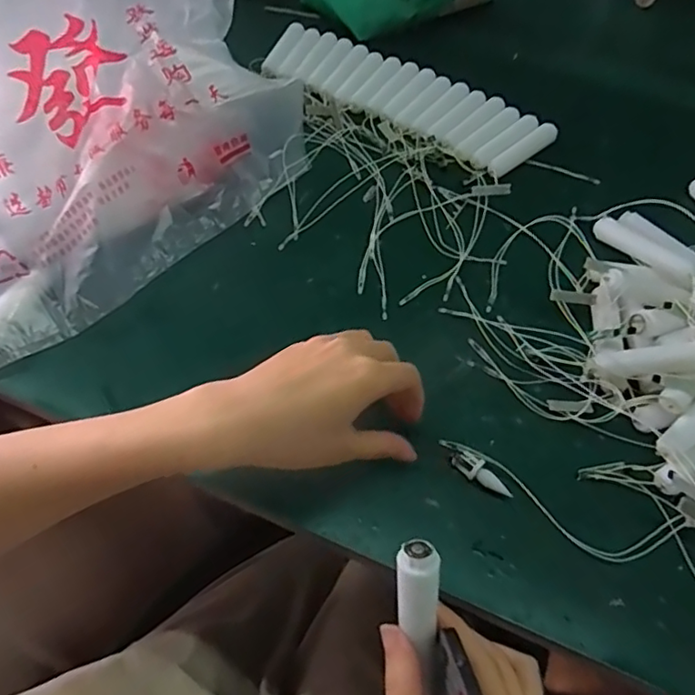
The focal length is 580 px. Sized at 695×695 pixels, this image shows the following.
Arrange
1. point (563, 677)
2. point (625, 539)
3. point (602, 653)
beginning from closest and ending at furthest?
1. point (602, 653)
2. point (625, 539)
3. point (563, 677)

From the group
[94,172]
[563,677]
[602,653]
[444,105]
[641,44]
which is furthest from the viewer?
[563,677]

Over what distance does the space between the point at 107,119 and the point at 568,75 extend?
1.589 feet

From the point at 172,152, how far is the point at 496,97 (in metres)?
0.324

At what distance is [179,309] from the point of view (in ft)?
1.445

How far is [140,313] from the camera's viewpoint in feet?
1.427

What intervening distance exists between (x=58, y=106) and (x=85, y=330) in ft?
0.535

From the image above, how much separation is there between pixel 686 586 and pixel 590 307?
0.643 feet

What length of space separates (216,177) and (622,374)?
13.42 inches

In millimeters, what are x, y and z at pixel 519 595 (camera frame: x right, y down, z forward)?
(97, 140, 326)

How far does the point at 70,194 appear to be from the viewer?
1.391 feet

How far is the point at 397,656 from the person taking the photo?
0.887 ft

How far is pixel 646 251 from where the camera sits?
0.456 meters

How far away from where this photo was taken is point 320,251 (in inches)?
18.60

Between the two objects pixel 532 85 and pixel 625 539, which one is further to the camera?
pixel 532 85

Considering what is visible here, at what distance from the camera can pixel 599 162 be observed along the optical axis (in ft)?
1.786

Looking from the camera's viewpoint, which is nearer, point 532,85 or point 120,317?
point 120,317

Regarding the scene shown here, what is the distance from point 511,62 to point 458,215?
24.6 centimetres

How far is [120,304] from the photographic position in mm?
429

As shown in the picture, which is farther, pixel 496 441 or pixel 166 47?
pixel 166 47

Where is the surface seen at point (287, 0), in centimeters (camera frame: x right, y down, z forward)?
(-7.2, -42.0, 69.9)

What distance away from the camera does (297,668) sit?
23.34 inches

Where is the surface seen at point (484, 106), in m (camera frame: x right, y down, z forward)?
(0.134, -0.236, 0.566)
